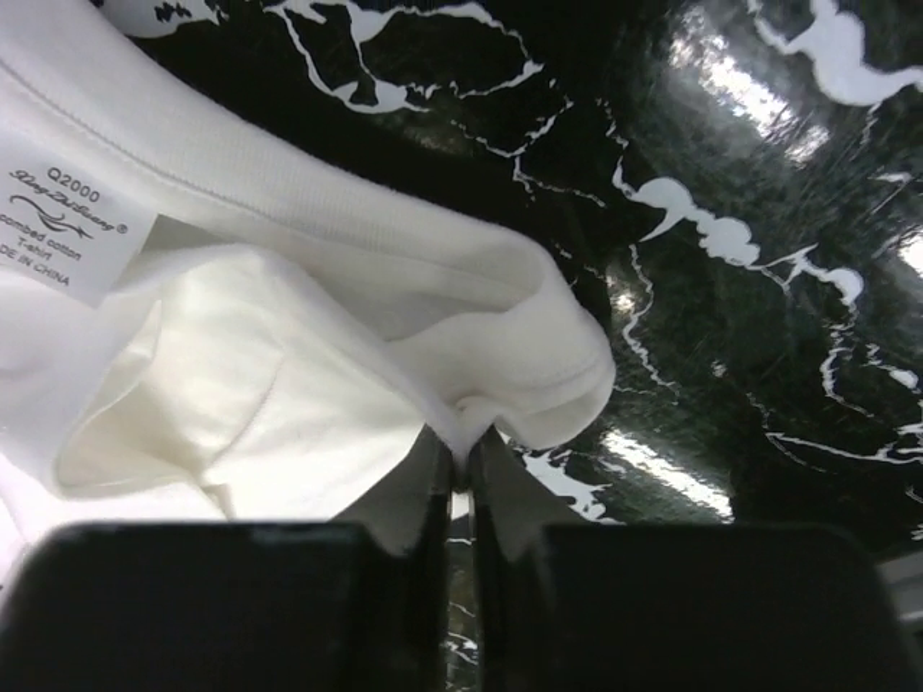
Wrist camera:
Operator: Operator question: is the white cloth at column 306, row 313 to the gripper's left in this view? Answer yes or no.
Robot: yes
